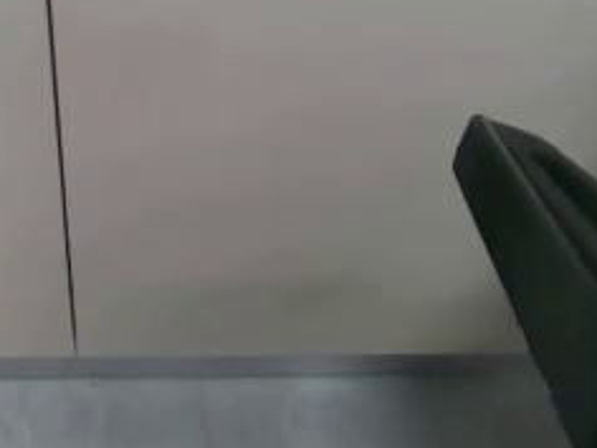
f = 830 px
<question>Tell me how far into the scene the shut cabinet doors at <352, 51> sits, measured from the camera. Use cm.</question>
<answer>54.4 centimetres.</answer>
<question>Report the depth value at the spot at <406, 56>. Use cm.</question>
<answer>It's 55.7 centimetres away.</answer>
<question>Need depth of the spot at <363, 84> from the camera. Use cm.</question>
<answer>Close to 56.8 centimetres.</answer>
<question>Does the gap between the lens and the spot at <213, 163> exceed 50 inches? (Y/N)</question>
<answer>N.</answer>
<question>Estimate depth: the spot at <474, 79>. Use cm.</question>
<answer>Close to 58.4 centimetres.</answer>
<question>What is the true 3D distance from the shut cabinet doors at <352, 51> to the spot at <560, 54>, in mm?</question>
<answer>Close to 137 millimetres.</answer>
